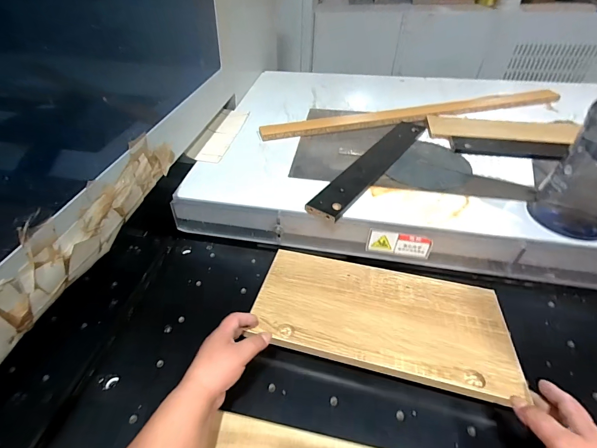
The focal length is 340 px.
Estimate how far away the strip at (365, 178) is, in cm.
66.9
